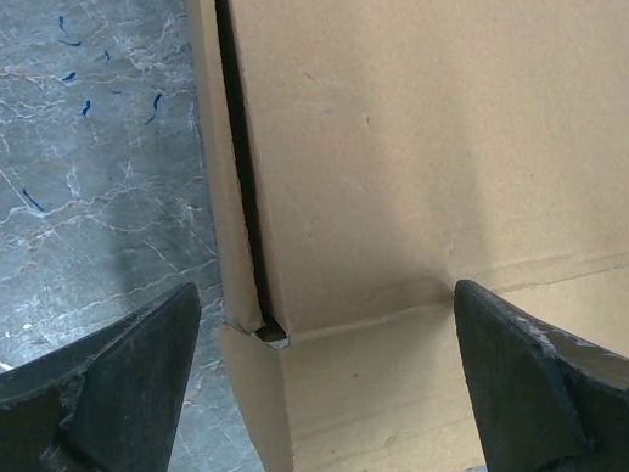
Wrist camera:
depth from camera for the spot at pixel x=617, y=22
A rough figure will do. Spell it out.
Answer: one hundred eighty-nine millimetres
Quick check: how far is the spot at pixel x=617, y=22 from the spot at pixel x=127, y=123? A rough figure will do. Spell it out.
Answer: two hundred seven millimetres
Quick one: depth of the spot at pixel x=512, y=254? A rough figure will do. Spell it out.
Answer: one hundred sixty-two millimetres
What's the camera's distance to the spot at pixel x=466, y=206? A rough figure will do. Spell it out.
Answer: one hundred fifty-eight millimetres
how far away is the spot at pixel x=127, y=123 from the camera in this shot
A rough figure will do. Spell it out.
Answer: one hundred ninety-nine millimetres
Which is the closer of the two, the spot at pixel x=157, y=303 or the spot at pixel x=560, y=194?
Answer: the spot at pixel x=157, y=303
